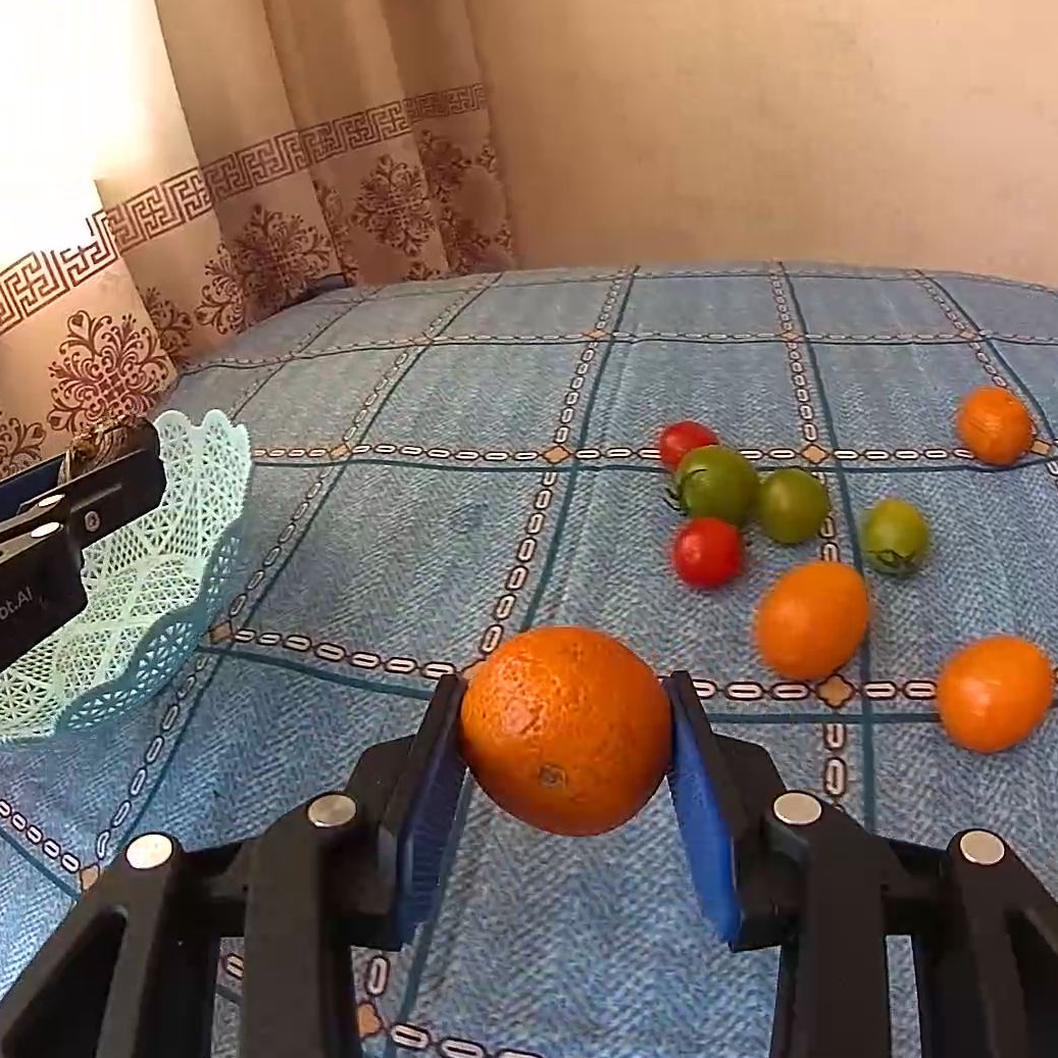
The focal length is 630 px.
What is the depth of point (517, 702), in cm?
9.8
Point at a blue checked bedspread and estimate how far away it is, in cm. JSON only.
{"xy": [459, 486], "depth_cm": 30.4}
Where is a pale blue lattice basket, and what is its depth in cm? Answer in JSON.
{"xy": [159, 577], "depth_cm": 27.9}
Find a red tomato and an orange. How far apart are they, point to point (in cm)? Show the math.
Red tomato: at (709, 545), depth ≈ 22.5 cm
Orange: at (567, 720), depth ≈ 9.6 cm
Difference in the image plane ≈ 5.8 cm
Depth difference = 22.5 - 9.6 = 12.9 cm
Straight-line distance = sqrt(difference in the image plane^2 + depth difference^2) = sqrt(5.8^2 + 12.9^2) = 14.1 cm
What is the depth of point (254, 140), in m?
0.51
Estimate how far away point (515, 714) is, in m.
0.10
